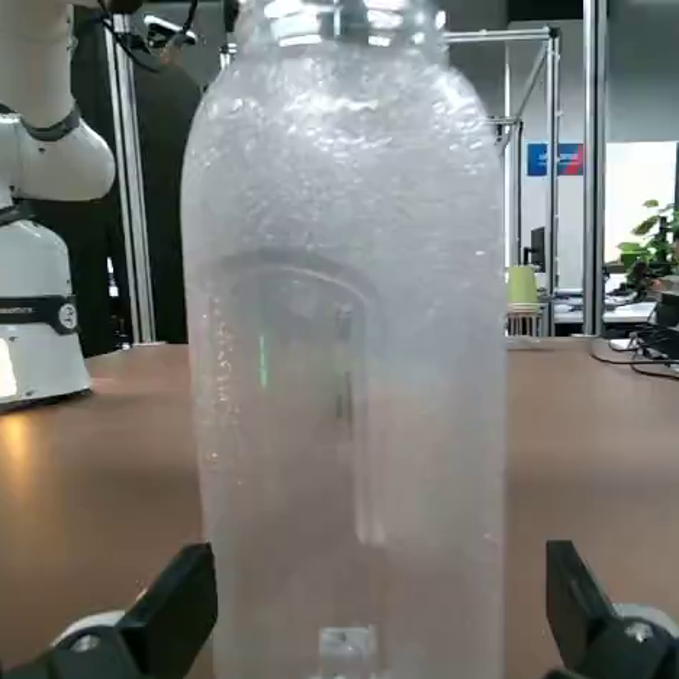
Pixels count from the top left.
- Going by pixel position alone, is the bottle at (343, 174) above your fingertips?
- yes
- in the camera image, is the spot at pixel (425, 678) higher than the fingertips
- no
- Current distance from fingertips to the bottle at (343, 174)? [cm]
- 9.9 cm
